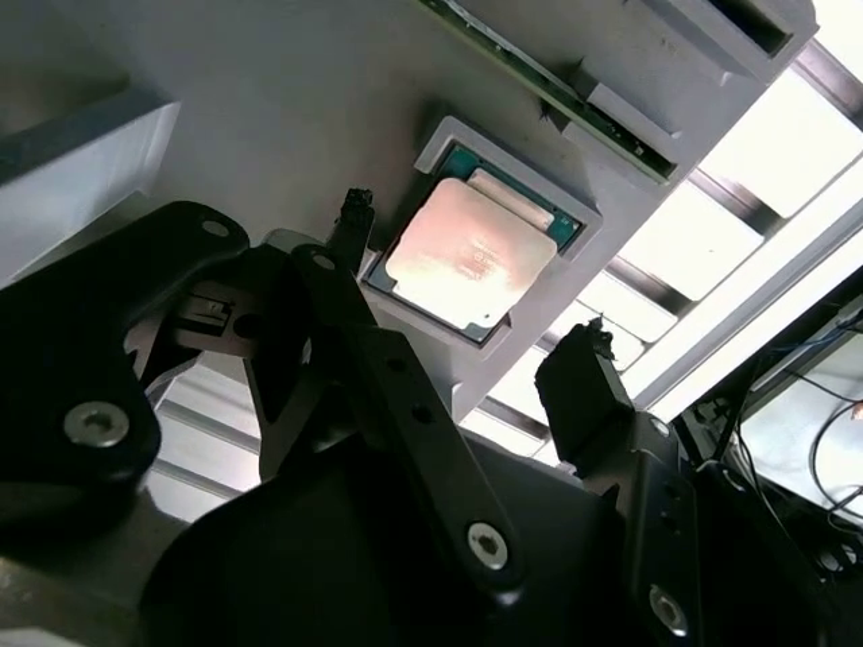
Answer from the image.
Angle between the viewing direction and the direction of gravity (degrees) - 37 degrees
